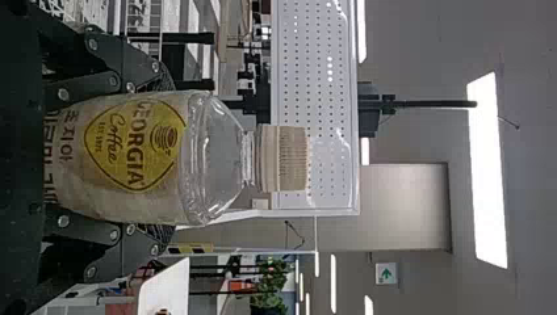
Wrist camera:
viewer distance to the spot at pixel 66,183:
111 mm
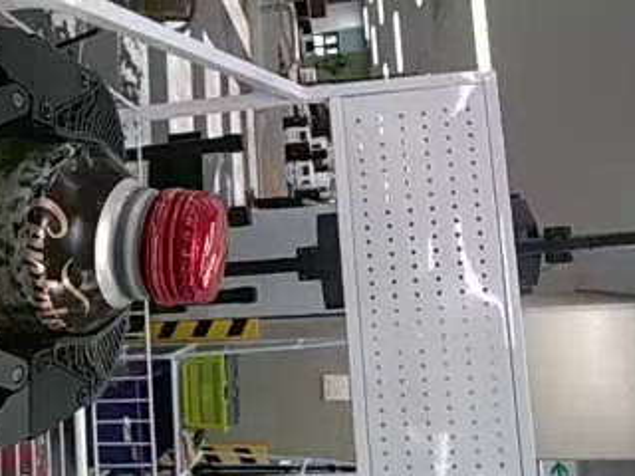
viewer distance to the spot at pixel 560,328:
2074 mm
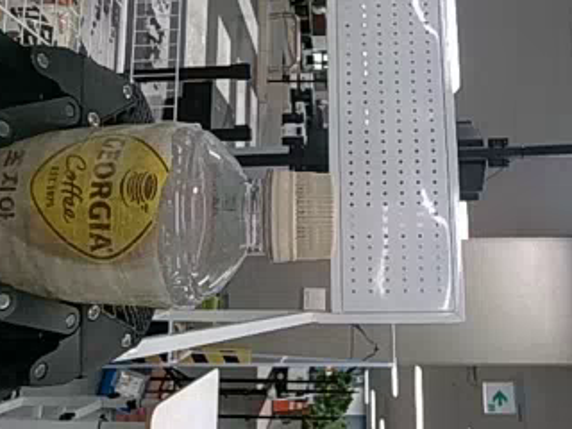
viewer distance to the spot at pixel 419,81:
590 mm
